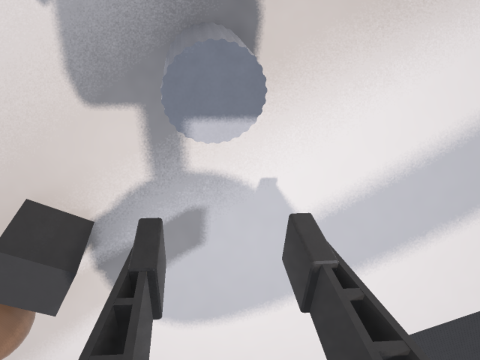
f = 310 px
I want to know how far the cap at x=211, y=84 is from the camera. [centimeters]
approx. 7.7 centimetres
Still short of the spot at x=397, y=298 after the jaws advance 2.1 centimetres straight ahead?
yes
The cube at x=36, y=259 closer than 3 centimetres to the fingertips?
no
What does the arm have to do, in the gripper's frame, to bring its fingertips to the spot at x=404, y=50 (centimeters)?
right by 6.1 centimetres, up by 5.2 centimetres, forward by 3.1 centimetres
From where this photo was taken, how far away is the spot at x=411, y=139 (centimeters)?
approx. 12.2 centimetres
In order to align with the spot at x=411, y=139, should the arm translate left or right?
right
